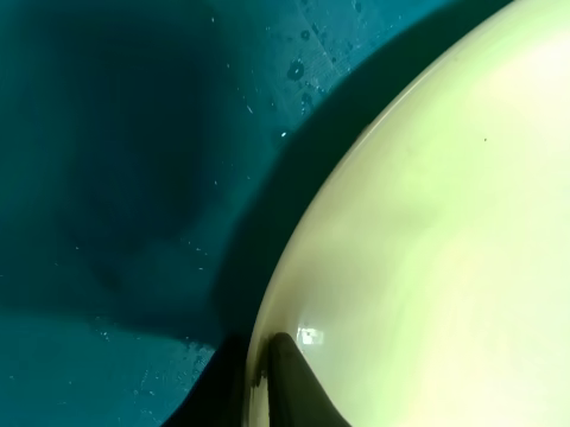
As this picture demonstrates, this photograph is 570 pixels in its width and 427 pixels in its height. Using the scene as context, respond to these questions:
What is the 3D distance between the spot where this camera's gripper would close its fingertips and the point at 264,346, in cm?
0.3

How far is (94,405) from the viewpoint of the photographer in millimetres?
98

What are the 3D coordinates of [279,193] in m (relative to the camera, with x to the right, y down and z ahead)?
(-0.001, -0.005, 0.090)

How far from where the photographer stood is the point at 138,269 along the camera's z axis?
0.088m

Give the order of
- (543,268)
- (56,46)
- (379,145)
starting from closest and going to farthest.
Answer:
(56,46), (379,145), (543,268)

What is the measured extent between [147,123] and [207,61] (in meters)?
0.018

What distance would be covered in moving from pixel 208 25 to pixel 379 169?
4.9cm

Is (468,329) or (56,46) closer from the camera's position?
(56,46)

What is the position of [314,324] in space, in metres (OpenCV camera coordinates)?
(0.007, 0.029, 0.101)

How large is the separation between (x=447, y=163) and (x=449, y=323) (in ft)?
0.153

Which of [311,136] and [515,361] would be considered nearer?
[311,136]

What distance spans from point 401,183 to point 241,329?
54 millimetres

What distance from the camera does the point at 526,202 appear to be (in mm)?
105

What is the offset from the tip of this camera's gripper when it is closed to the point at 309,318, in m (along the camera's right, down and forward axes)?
(0.014, -0.007, 0.005)

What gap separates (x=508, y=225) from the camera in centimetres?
10.6

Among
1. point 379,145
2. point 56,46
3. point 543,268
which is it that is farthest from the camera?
point 543,268

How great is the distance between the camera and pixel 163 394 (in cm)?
10.1

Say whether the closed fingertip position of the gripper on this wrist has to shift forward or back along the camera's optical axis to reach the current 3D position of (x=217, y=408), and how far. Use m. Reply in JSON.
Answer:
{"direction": "back", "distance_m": 0.036}

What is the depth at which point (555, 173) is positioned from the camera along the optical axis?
0.104m

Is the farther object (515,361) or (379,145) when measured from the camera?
(515,361)

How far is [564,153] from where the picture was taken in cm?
10.2

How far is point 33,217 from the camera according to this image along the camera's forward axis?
80mm

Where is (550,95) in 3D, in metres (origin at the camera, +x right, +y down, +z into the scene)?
(0.064, -0.028, 0.097)

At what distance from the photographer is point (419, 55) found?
0.089m

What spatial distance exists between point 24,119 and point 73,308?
1.75 inches

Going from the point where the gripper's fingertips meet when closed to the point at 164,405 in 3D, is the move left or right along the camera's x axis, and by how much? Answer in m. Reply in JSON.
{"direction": "left", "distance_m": 0.025}
